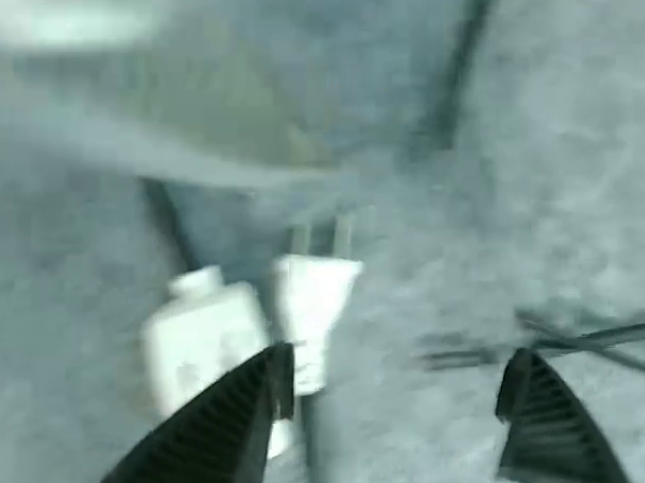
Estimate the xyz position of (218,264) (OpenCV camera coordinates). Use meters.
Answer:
(-0.030, 0.007, 0.141)

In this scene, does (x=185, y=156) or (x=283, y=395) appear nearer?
(x=283, y=395)

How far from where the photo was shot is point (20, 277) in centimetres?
13.7

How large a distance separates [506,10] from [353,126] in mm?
52

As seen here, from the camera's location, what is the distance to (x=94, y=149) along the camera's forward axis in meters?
0.131

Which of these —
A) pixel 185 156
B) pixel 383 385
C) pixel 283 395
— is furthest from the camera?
pixel 383 385

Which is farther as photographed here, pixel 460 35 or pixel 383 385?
pixel 383 385

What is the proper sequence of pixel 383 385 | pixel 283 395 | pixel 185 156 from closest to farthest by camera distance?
pixel 283 395 → pixel 185 156 → pixel 383 385

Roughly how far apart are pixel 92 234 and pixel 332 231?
0.067 meters

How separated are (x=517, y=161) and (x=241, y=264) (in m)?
0.086

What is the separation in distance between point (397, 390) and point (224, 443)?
3.22 inches

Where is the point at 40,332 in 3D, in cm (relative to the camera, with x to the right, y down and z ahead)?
(-8.1, 2.6, 14.1)

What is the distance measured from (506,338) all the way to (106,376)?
0.124 meters

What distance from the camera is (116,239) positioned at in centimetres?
13.7

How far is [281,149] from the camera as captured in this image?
135mm

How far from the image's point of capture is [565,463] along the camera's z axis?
8.2cm

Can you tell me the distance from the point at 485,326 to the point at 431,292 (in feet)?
0.072

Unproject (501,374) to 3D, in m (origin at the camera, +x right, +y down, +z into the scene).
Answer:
(0.059, 0.044, 0.159)

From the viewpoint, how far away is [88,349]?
0.471ft

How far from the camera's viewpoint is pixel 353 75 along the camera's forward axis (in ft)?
0.431

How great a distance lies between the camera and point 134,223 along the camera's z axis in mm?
136

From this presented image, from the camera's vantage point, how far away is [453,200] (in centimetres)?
14.3
